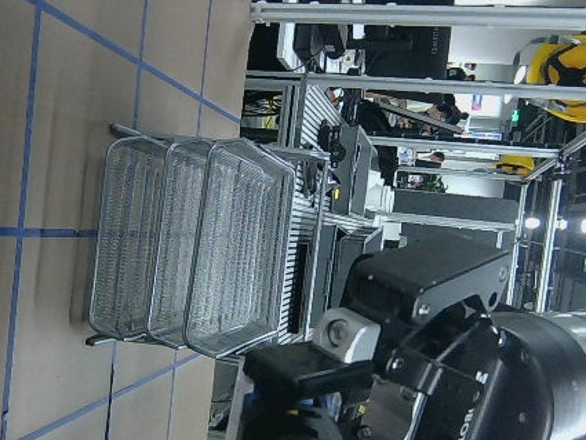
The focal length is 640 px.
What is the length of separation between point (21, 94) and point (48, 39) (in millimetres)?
76

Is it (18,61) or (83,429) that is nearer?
(18,61)

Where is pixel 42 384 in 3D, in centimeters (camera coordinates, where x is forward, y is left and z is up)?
(72.7, 29.5, -19.3)

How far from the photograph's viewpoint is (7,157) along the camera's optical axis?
635 mm

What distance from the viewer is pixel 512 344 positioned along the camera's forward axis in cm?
25.9

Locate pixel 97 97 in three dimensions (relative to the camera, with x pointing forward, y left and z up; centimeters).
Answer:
(79.0, 24.2, 15.1)

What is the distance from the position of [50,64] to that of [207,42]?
0.473 meters

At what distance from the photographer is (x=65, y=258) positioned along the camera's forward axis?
753 millimetres

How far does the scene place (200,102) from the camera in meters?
1.129

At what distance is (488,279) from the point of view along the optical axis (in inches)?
8.87

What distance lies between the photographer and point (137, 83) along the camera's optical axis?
890mm

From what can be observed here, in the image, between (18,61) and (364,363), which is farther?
(18,61)

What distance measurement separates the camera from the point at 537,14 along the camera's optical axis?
48.00 inches

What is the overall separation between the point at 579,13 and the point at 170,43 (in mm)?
737

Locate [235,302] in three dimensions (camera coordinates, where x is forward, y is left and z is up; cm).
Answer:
(96.0, 8.8, -12.5)

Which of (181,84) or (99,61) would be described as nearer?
(99,61)

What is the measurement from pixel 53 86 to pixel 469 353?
0.597 m

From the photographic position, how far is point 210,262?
84.8 cm

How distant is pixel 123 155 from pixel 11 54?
220 mm

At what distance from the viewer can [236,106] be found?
131.5cm

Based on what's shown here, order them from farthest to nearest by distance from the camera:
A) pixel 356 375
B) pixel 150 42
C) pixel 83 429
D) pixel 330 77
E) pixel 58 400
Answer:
pixel 330 77
pixel 150 42
pixel 83 429
pixel 58 400
pixel 356 375

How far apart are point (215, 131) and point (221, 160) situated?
405 millimetres

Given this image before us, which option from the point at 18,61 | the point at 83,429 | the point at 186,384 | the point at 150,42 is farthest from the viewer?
the point at 186,384
